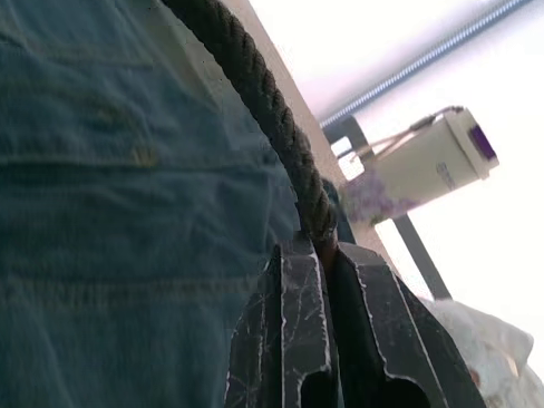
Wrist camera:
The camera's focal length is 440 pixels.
Question: i need the depth for the surface at (x=42, y=278)
[A] 39 cm [B] 18 cm [C] 85 cm [D] 8 cm
Answer: B

Question: Estimate the camera's range to the surface at (x=506, y=234).
[A] 33 cm [B] 70 cm
Answer: B

Question: Where along the depth axis is the belt at (x=271, y=104), counting from the camera?
[A] 3 cm [B] 9 cm [C] 5 cm [D] 17 cm
Answer: B

Question: Find the difference in distance from the camera, the surface at (x=102, y=279) versus the surface at (x=278, y=358).
[A] 14 cm [B] 4 cm [C] 7 cm [D] 27 cm
Answer: A

Question: Nearer to camera: the surface at (x=211, y=10), or the surface at (x=137, y=269)?
[A] the surface at (x=211, y=10) [B] the surface at (x=137, y=269)
Answer: A

Question: What is the distance between the camera and the surface at (x=292, y=253)?
[A] 15 cm [B] 8 cm [C] 26 cm
Answer: B

